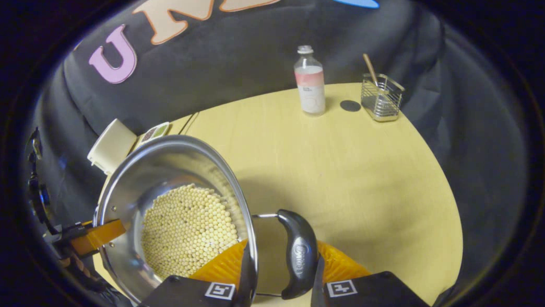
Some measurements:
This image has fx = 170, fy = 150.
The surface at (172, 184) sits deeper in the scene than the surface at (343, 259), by 145 millimetres.
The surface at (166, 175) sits 226 millimetres from the camera.
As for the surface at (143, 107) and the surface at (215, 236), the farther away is the surface at (143, 107).
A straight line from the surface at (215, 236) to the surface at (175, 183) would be 118 millimetres long.
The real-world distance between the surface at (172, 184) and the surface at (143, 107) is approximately 450 millimetres.
